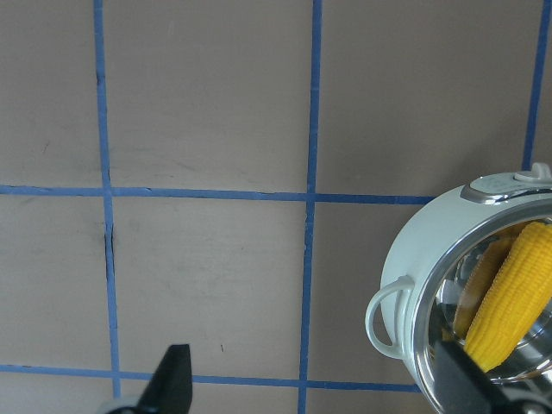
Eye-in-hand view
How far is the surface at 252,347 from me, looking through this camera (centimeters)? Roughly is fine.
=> Approx. 49cm.
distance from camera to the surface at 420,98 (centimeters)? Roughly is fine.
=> Approx. 44cm.
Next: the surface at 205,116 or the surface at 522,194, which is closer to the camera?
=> The surface at 522,194.
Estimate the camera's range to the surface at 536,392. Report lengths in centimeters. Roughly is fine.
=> Approx. 40cm.
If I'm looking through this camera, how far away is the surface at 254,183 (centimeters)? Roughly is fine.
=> Approx. 46cm.
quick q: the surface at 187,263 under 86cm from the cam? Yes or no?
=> Yes.
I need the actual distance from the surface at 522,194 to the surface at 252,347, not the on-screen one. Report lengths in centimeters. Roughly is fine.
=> Approx. 34cm.
